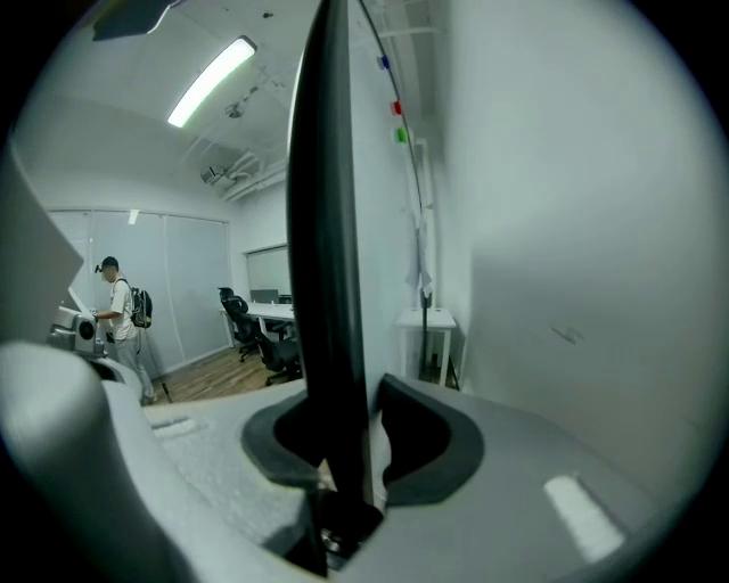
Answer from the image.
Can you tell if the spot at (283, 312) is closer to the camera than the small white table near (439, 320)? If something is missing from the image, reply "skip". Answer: no
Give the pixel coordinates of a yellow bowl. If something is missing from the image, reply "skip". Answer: skip
